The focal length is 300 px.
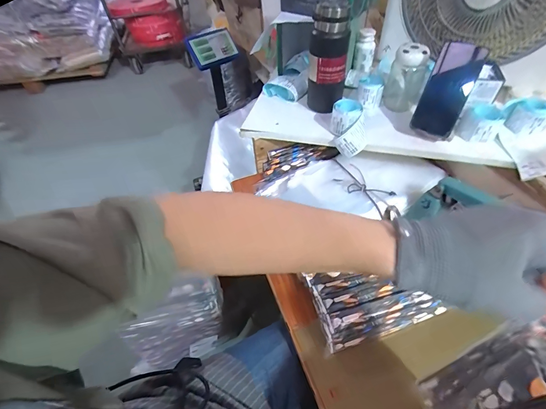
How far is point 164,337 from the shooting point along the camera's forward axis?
726mm

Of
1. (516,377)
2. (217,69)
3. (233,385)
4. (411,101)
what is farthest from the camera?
(217,69)

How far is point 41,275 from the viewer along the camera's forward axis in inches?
7.22

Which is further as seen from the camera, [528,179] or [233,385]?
[528,179]

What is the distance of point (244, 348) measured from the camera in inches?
20.43

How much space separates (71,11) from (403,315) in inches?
82.73

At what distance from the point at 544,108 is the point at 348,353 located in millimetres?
594

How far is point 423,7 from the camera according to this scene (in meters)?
0.665

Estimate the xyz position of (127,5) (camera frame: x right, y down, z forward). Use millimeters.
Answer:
(-898, -1229, 1832)

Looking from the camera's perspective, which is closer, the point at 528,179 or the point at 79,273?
the point at 79,273

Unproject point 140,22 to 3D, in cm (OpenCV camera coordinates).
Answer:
(-82.1, -113.1, 184.1)

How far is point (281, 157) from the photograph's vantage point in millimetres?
694

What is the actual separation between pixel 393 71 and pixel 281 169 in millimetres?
329

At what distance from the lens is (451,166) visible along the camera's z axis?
0.596 m

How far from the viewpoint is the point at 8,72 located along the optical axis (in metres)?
1.931

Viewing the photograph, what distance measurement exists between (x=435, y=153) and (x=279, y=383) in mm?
515

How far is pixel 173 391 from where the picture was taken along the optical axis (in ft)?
1.402

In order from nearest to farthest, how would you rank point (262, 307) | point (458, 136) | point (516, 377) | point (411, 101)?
point (516, 377), point (458, 136), point (411, 101), point (262, 307)

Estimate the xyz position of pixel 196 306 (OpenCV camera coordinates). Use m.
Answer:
(-0.171, 0.229, 0.666)

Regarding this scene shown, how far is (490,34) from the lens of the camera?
612 millimetres

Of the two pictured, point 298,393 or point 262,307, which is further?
point 262,307

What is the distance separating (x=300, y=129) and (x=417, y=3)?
38.9 cm

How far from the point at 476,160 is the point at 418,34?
13.97 inches
